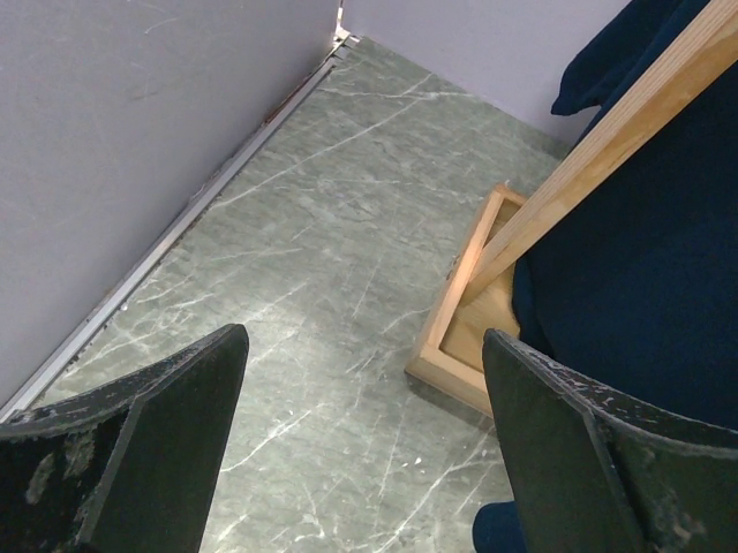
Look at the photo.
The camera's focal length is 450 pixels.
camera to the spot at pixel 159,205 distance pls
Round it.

Approximately 45 cm

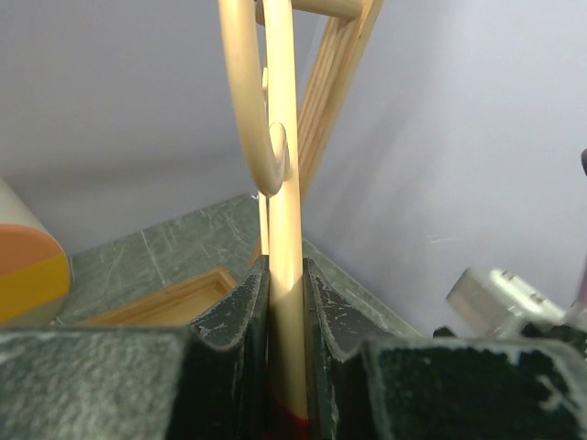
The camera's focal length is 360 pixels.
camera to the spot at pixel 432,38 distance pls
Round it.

Approximately 64 cm

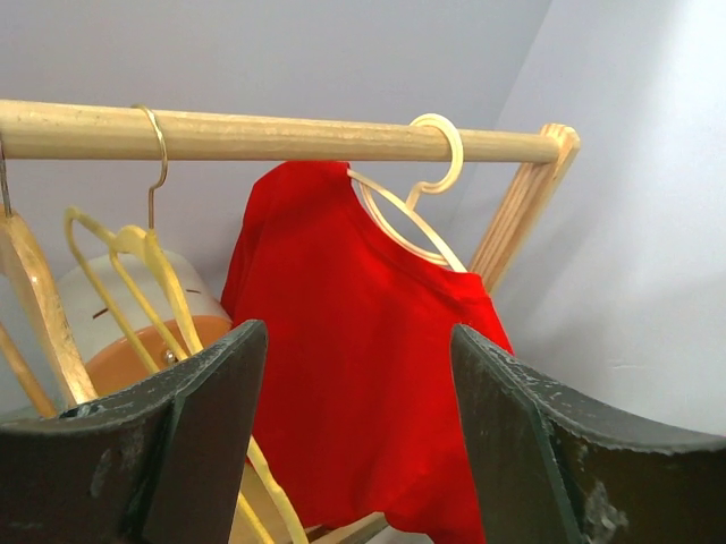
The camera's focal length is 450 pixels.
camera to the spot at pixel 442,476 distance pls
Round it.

Approximately 42 cm

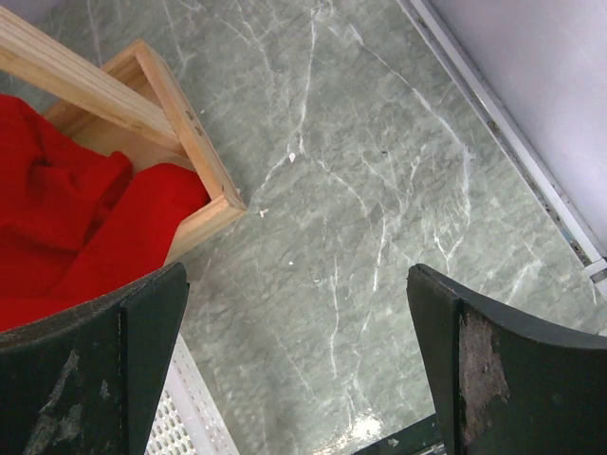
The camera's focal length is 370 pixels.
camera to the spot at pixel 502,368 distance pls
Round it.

Approximately 8 cm

